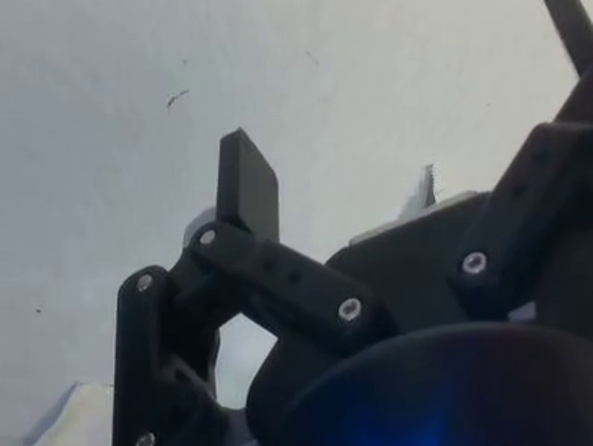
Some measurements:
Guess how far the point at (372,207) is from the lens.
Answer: About 0.567 m.
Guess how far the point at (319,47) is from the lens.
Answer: About 0.480 m.
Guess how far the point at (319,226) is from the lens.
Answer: About 0.577 m.
